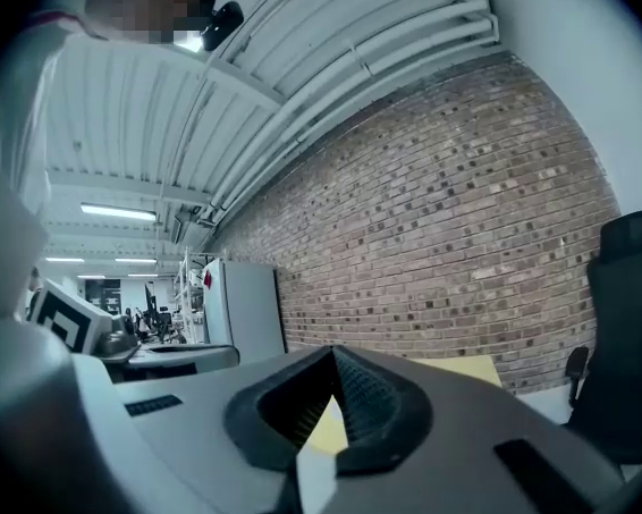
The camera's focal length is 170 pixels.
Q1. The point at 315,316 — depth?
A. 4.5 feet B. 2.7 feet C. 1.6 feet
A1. A. 4.5 feet

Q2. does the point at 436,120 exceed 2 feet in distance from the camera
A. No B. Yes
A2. B. Yes

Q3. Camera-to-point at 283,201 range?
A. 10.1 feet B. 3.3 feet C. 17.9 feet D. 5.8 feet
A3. D. 5.8 feet

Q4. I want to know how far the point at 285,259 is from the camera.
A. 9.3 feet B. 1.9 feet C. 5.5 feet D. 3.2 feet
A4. C. 5.5 feet

